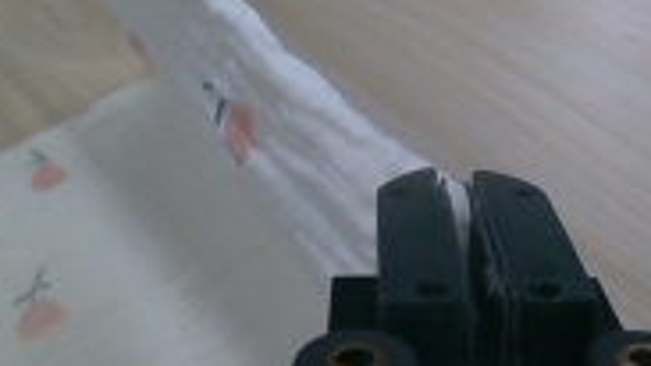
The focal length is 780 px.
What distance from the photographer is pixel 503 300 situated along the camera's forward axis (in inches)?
3.08

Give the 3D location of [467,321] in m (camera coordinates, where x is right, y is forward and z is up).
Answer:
(0.014, 0.076, -0.014)

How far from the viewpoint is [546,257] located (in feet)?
0.270

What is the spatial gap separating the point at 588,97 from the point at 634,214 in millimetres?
65

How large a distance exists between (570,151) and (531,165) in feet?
0.054

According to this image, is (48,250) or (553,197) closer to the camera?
(553,197)

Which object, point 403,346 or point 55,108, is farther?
point 55,108

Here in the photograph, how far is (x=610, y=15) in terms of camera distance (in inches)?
13.45

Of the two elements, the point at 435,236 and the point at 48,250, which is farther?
the point at 48,250

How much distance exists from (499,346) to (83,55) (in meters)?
0.354

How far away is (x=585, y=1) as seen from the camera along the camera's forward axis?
352mm

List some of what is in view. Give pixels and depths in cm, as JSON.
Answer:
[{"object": "cloth", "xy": [76, 310], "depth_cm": 27.9}]

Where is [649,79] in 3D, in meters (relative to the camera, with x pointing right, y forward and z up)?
(0.133, 0.307, 0.042)

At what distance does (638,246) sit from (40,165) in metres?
0.244

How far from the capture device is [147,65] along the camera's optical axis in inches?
14.91

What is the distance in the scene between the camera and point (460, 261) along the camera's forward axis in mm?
83

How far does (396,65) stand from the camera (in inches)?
13.50

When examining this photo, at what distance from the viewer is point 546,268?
0.080 metres
